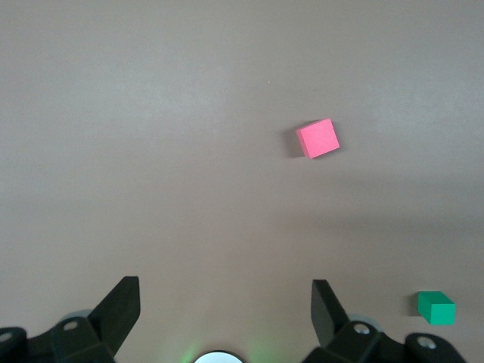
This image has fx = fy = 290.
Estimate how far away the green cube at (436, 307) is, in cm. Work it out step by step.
Real span ≈ 7.0 cm
Edges: (436, 291), (436, 324)
Span in pixels = 324 - 291 = 33 px
Distance from the camera = focal length × real span / span in pixels = 290 × 7.0 / 33 = 61.5 cm
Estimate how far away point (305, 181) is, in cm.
63.0
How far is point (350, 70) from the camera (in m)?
0.586
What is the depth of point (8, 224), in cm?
67.5
